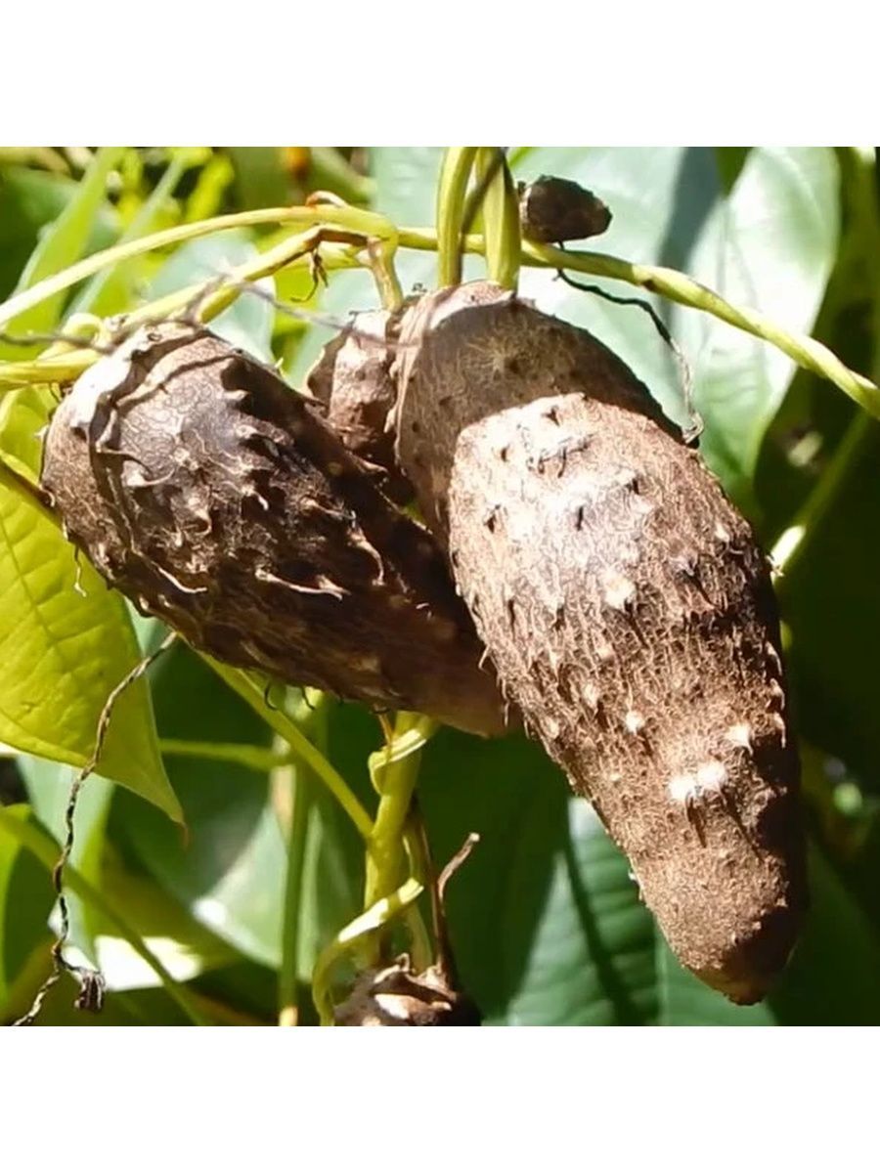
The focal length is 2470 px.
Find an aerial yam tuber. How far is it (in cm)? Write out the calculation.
Location: (617, 611)
Opposite edges: (459, 288), (781, 963)
Span in the image = √((781 - 459)² + (963 - 288)²) = 748 px
True span ≈ 10.5 cm
Depth = focal length · true span / span in the image = 2470 · 10.5 / 748 = 34.7 cm
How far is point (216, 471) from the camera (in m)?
0.367
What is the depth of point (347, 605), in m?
0.373
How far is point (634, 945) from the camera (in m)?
0.481
